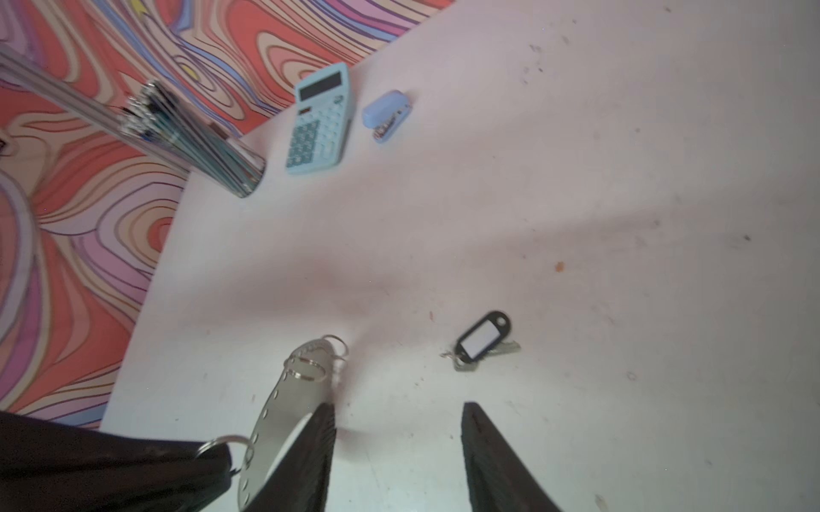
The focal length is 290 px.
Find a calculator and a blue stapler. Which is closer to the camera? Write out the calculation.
Calculator: at (323, 91), depth ≈ 45.2 cm
Blue stapler: at (385, 112), depth ≈ 36.6 cm
Depths: 36.6 < 45.2
Closer: blue stapler
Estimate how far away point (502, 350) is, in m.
0.225
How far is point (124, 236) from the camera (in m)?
0.667
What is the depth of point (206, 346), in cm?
43.8
